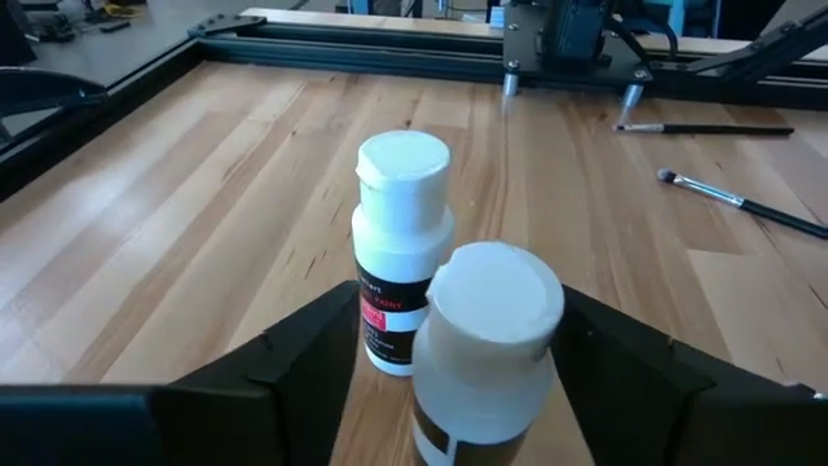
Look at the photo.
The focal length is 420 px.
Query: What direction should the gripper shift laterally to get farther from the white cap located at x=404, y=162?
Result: Right.
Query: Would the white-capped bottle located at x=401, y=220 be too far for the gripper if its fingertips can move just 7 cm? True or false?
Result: False.
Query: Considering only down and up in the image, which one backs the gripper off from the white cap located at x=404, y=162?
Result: Down.
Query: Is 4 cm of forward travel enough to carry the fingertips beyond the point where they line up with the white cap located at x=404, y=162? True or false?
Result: True.
